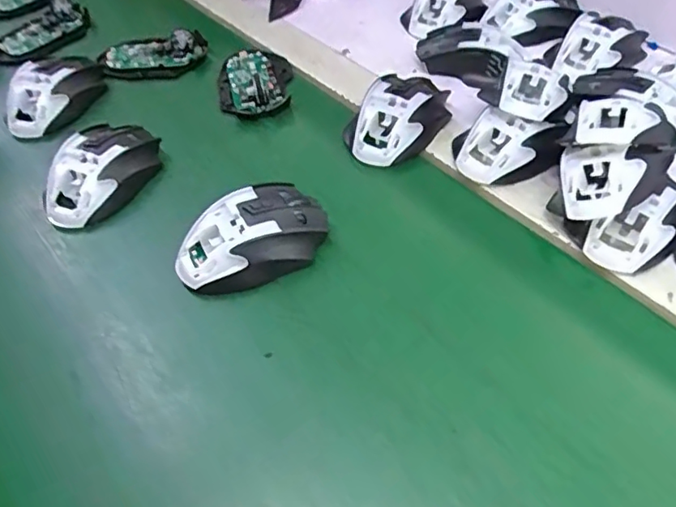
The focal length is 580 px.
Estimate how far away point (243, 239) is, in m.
0.414
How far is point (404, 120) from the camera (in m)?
0.498
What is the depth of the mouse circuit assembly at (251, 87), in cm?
58.1
